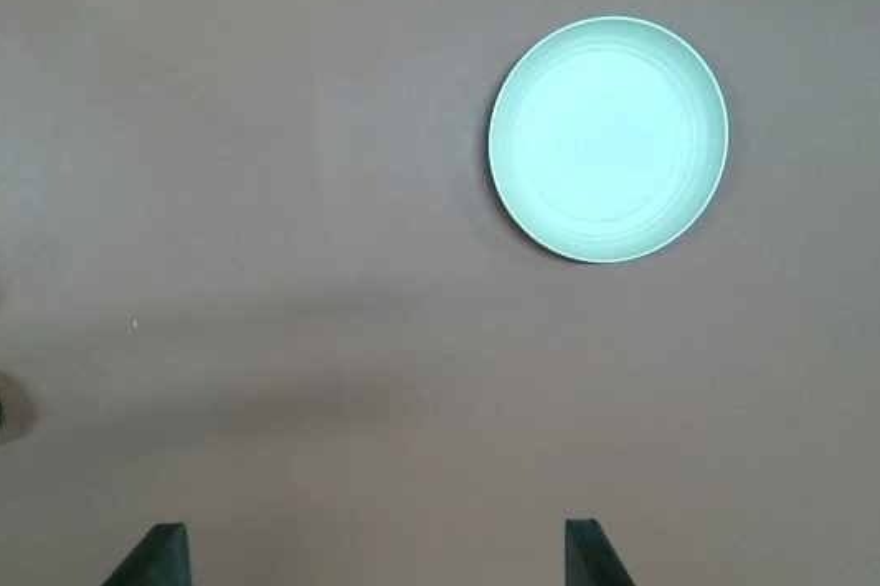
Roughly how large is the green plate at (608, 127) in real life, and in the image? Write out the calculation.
Physical size ≈ 22.9 cm
Edges: (608, 17), (608, 261)
Size in pixels = 261 - 17 = 244 px
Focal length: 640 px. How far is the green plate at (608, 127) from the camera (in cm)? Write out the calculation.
Depth = focal length * physical size / size in pixels = 640 * 22.9 / 244 = 60.1 cm
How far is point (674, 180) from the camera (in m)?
0.619
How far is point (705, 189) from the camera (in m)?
0.610
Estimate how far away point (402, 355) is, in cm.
65.4
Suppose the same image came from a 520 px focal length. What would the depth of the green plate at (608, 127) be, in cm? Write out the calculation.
Depth = focal length * physical size / size in pixels = 520 * 22.9 / 244 = 48.8 cm
